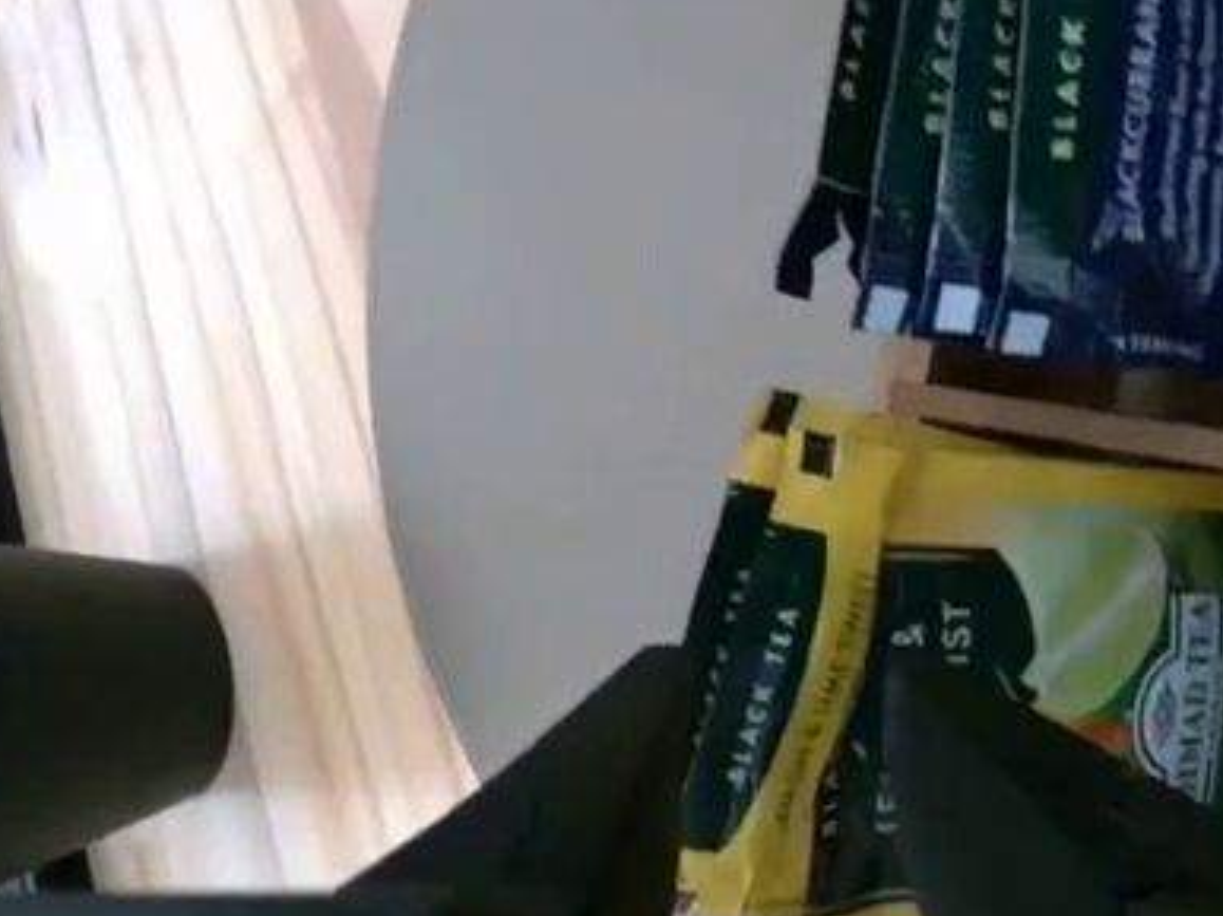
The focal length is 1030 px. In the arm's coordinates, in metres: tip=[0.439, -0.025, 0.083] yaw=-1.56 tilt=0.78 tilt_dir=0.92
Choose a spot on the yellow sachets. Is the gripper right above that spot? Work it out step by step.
Yellow sachets: pixel (967, 600)
Going straight down, the gripper lands at: (836, 692)
Offset right in the picture ≈ 0.011 m
Offset up in the picture ≈ 0.011 m
Picture right, in the arm's axes = (cos(yaw), sin(yaw)) = (cos(-1.56), sin(-1.56)) = (0.011, -1.000)
Picture up, in the arm's axes = (-sin(yaw), cos(yaw)) = (1.000, 0.011)
Move = offset right · picture right + offset up · picture up = 0.011 · (0.011, -1.000) + 0.011 · (1.000, 0.011) = (0.011, -0.011) m
New position = tip + move = (0.439, -0.025) + (0.011, -0.011) = (0.450, -0.036) m
Length of the move = √(0.011² + (-0.011)²) = 0.016 m
Lined up (within 0.02 m)? 0.016 < 0.02, so yes
